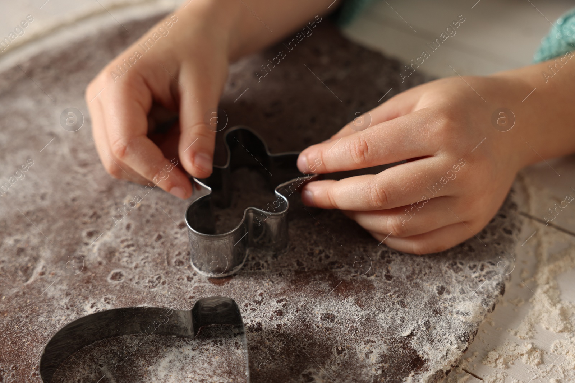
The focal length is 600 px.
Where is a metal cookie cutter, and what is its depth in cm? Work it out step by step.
Position in the image: (253, 218)
Edges: (205, 274), (268, 150)
Size in the image = √((268 - 205)² + (274 - 150)²) = 139 px
True size ≈ 5.3 cm
Depth = focal length · true size / size in the image = 600 · 5.3 / 139 = 22.9 cm
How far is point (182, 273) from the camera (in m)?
0.224
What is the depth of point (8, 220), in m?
0.245
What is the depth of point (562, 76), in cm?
25.5
